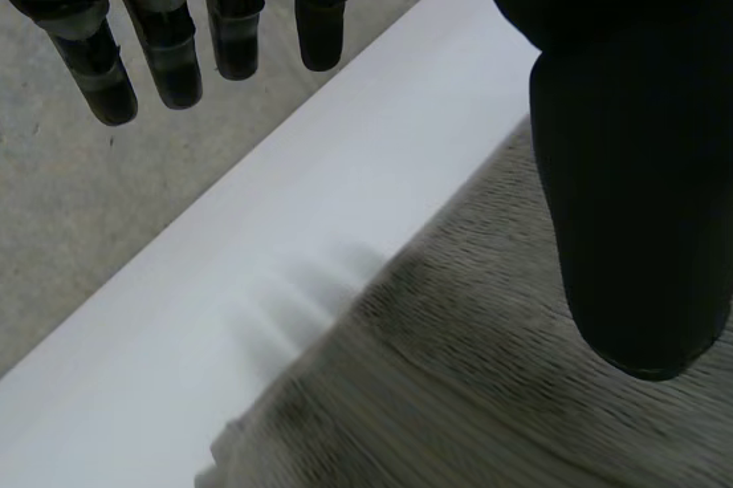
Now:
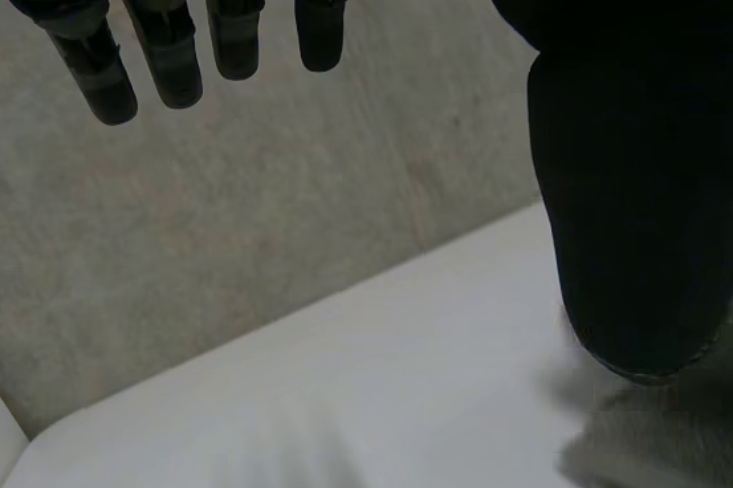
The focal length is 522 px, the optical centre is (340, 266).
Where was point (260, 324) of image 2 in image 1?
[148, 238]
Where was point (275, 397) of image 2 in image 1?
[183, 320]
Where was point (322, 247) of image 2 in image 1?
[189, 121]
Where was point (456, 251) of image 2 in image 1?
[350, 77]
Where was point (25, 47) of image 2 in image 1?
out of view
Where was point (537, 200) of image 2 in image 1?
out of view
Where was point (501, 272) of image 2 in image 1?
[411, 81]
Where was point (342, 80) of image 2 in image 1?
out of view
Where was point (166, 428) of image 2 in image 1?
[65, 403]
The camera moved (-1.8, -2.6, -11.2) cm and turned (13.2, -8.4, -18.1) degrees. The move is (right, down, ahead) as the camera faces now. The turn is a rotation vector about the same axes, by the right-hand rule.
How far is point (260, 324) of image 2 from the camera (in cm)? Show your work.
Match in image 1: (148, 238)
Lens distortion: small
Without the rotation = (148, 238) rotated by (-13.2, 8.4, 18.1) degrees = (229, 311)
Shift in x = 229 - 260 = -31 px
Pixels from centre = 229 - 340 = -111 px
Depth = (focal length * move right - pixels from centre * move ahead) / shift = (522 * (-1.8) - (-111) * (-11.2)) / (-31) = (-939.6 - 1243.2) / (-31) = -2182.8 / (-31) = 70.4 cm
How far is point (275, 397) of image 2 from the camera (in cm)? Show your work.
Match in image 1: (183, 320)
Lens distortion: small
Without the rotation = (183, 320) rotated by (-13.2, 8.4, 18.1) degrees = (230, 400)
Shift in x = 230 - 275 = -45 px
Pixels from centre = 230 - 340 = -110 px
Depth = (focal length * move right - pixels from centre * move ahead) / shift = (522 * (-1.8) - (-110) * (-11.2)) / (-45) = (-939.6 - 1232) / (-45) = -2171.6 / (-45) = 48.3 cm
